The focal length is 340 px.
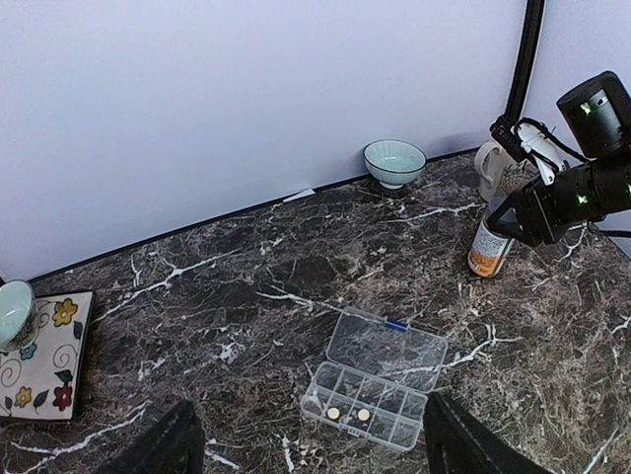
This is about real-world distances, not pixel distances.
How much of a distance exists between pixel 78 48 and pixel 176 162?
0.775ft

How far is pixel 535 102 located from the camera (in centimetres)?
64.0

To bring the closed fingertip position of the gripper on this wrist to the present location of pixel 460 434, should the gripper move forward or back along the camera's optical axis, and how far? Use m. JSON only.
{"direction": "back", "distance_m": 0.026}

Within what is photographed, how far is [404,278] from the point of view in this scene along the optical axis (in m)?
0.456

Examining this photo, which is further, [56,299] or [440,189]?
[440,189]

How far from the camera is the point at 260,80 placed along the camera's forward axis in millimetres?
467

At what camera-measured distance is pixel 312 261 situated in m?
0.489

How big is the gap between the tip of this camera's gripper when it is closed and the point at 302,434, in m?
0.269

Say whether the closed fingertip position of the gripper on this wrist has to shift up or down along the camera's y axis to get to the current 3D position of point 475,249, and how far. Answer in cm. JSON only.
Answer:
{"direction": "up", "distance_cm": 3.9}

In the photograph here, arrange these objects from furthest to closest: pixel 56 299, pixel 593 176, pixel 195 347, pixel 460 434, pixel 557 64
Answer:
pixel 557 64
pixel 56 299
pixel 195 347
pixel 593 176
pixel 460 434

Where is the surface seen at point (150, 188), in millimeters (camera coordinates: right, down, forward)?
(-254, -81, 506)

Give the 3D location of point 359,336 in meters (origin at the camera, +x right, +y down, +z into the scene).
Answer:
(0.064, 0.119, 0.398)

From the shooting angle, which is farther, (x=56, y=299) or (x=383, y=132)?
(x=383, y=132)

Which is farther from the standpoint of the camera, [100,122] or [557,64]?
[557,64]

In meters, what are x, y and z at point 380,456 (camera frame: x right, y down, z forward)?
(0.075, 0.223, 0.292)

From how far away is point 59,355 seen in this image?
36.5 centimetres

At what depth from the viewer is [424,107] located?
0.611m

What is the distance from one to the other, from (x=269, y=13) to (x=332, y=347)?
1.485 feet

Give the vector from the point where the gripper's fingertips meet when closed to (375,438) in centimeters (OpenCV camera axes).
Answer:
(6.8, 15.4, 21.3)

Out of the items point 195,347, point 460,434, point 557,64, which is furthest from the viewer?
point 557,64

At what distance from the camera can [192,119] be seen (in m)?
0.466

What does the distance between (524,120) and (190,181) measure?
486 millimetres

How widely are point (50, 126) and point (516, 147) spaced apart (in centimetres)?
60.2

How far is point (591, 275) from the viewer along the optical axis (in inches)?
16.91

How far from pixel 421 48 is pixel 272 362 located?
22.19 inches

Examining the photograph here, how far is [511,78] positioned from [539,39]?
0.126m

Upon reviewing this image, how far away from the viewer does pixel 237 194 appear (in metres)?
0.582
